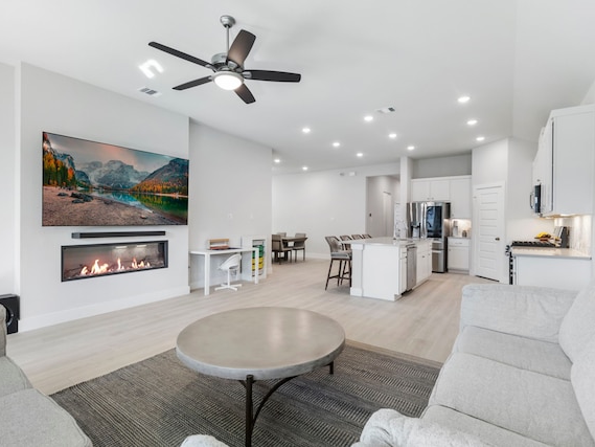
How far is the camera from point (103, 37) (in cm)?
289

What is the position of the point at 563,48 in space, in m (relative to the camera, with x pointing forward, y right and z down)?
(2.87, 2.49, -1.63)

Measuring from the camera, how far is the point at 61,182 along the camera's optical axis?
3.66 metres

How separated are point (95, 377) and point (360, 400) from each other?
206 centimetres

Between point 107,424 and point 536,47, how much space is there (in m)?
4.61

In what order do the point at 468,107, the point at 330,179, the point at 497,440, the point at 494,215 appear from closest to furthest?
1. the point at 497,440
2. the point at 468,107
3. the point at 494,215
4. the point at 330,179

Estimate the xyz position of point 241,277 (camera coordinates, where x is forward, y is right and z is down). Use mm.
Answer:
(6447, -1195, 1151)

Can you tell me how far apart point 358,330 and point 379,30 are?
307cm

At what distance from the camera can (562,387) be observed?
140cm

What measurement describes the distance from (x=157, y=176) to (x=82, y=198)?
3.51 ft

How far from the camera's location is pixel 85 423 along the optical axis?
1.87 m

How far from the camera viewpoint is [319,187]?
34.0 ft

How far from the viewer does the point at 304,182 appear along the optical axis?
35.1ft

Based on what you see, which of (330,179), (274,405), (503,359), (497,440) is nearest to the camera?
(497,440)

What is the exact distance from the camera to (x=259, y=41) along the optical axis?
9.59 feet

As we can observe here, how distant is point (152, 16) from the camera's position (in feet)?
8.46

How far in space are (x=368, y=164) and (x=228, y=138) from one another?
187 inches

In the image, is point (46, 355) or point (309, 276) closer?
point (46, 355)

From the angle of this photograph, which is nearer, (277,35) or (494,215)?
(277,35)

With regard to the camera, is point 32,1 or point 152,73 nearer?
point 32,1

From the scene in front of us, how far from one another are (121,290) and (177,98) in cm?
283

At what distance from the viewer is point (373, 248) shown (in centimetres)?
497

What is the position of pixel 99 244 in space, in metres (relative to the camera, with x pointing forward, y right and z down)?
(4.08, -2.65, 0.28)
